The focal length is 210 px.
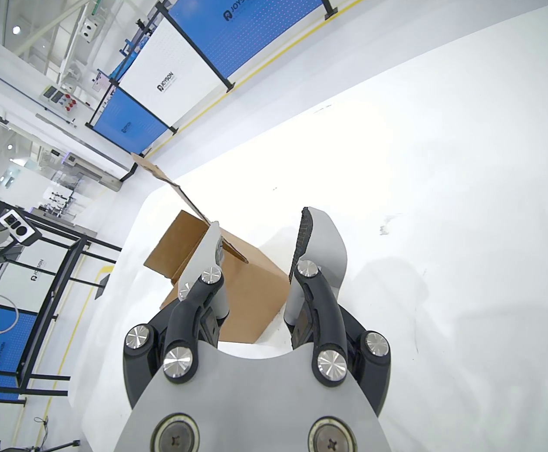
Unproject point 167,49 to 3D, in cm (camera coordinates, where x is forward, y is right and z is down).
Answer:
(192.9, -109.3, -180.9)

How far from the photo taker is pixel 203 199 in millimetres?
424

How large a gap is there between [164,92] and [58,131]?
1621mm

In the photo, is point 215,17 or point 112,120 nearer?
point 215,17

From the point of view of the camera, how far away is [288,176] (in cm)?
30.2

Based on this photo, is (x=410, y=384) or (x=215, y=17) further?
(x=215, y=17)

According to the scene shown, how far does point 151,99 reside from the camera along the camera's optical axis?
2343 millimetres

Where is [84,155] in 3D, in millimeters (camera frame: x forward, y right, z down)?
(2793, -2807, -1039)

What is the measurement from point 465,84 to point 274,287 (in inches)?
11.07

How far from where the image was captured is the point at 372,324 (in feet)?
0.55

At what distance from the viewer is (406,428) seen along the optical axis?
0.419 feet

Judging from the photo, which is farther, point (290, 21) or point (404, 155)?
point (290, 21)

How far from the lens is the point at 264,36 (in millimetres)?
1819

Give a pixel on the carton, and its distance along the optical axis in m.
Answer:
[254, 296], 0.185 m

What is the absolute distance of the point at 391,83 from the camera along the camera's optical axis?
255 mm

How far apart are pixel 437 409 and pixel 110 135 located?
12.806 feet

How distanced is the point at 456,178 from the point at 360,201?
8.2 cm

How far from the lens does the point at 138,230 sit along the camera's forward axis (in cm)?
57.2
